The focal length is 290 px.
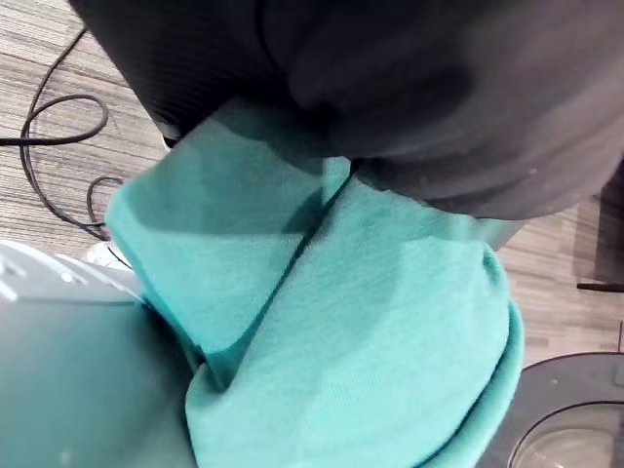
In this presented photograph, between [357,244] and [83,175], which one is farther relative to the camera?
[83,175]

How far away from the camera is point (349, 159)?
65 mm

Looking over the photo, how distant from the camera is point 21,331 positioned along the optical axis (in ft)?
0.21

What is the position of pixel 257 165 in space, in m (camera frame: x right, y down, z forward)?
(-0.013, -0.017, 0.065)

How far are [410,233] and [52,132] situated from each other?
0.66m

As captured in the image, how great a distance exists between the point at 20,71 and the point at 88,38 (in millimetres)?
121

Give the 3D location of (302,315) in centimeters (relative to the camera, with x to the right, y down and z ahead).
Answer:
(-0.4, 1.7, 7.0)

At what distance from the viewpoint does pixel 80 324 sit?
75mm

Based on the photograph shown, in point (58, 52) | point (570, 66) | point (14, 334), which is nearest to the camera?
point (570, 66)

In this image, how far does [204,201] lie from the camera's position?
65 millimetres

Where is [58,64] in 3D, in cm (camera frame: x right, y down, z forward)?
(-44.3, -30.2, 49.4)

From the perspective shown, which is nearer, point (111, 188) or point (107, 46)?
point (107, 46)

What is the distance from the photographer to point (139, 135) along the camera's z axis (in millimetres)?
549

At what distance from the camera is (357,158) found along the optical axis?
66mm

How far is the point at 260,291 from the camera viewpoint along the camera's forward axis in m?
0.07

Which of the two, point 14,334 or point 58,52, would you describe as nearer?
point 14,334

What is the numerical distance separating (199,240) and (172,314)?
21 millimetres

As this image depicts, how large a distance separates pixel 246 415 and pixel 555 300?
146.6 centimetres

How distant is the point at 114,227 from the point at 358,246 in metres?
0.05

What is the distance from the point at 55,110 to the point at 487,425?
2.294 ft

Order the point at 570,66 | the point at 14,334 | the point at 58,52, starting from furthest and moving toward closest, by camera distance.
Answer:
the point at 58,52 → the point at 14,334 → the point at 570,66

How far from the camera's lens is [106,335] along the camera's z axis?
0.256 feet

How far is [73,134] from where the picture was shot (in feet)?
1.66
